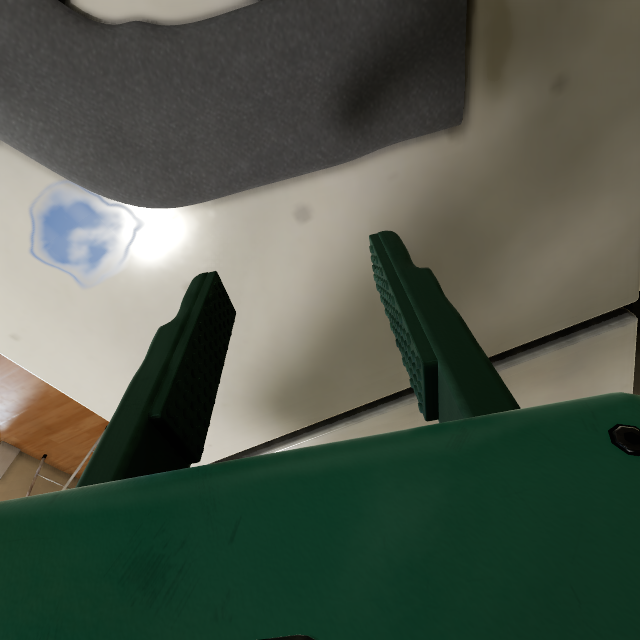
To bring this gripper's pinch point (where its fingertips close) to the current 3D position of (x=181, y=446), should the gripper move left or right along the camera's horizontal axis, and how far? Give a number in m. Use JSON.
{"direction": "left", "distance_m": 0.026}

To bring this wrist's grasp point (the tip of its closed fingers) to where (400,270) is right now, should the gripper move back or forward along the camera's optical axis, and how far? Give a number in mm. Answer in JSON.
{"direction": "back", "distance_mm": 42}

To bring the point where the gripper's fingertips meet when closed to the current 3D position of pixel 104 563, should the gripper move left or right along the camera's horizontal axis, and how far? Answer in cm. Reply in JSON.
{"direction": "left", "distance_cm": 1.8}

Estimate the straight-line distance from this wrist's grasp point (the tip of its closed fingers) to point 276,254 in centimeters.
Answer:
13.1

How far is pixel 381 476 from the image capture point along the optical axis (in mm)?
43

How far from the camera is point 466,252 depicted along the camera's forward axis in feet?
0.91

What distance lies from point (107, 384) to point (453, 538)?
39.1 cm

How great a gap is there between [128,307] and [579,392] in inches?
19.41

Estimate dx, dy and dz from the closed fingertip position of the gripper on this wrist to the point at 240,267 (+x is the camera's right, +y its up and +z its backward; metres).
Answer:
(-0.055, 0.020, -0.130)

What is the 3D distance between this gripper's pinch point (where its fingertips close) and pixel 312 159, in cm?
11.3

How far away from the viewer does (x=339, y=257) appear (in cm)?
27.4

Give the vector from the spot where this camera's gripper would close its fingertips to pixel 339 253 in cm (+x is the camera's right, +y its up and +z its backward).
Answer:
(2.5, 3.1, -12.7)

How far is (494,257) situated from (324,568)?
11.62 inches

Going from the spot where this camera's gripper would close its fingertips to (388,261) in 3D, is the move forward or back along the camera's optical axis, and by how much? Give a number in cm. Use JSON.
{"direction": "back", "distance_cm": 3.4}

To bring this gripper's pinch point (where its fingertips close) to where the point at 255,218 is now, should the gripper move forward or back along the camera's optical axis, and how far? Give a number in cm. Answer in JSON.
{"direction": "forward", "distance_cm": 10.6}

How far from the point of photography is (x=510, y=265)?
287 mm

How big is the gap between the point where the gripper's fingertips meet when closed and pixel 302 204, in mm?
119

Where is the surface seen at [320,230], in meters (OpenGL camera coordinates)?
(0.000, 0.069, -0.259)

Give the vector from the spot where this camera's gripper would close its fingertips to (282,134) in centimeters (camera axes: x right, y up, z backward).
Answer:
(-1.4, 9.3, -6.5)

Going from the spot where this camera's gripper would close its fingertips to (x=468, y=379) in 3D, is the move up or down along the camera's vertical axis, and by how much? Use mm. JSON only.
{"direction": "down", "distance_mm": 34}
